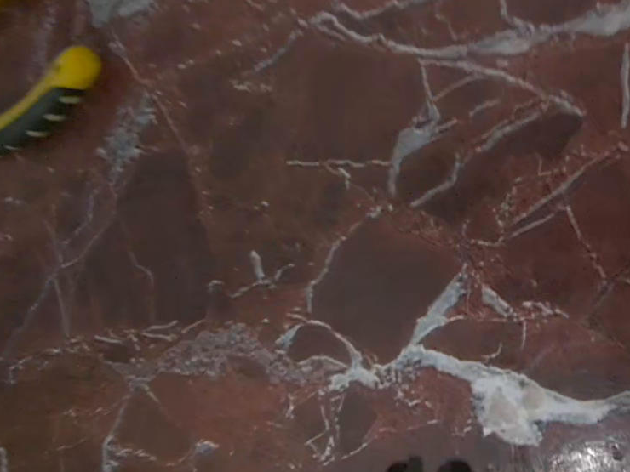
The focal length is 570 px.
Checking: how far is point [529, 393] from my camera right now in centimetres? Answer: 17.0 centimetres
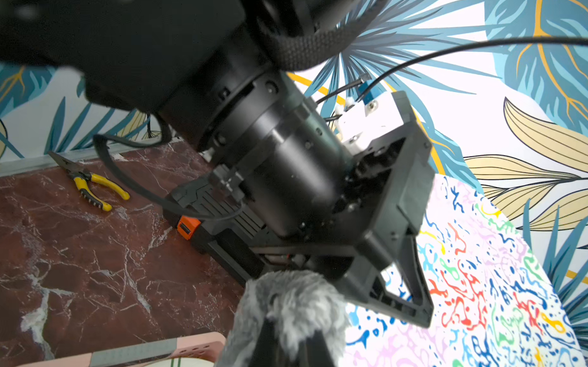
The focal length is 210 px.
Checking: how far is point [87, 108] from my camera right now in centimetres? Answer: 44.7 centimetres
